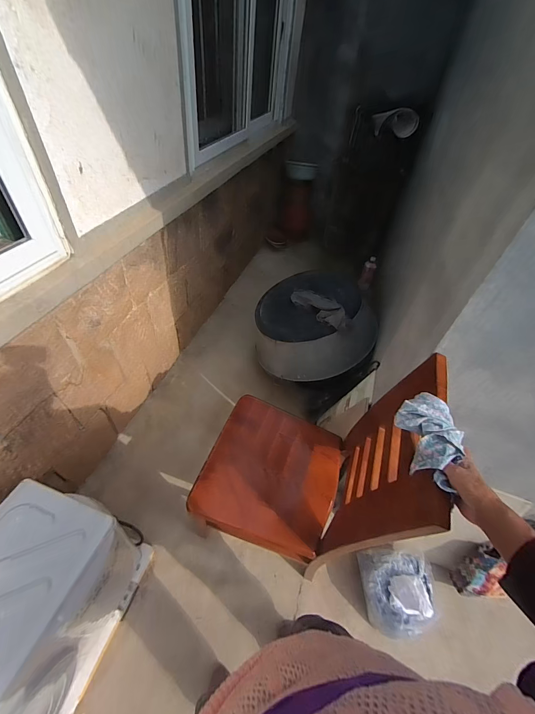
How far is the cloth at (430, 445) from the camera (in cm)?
54.9
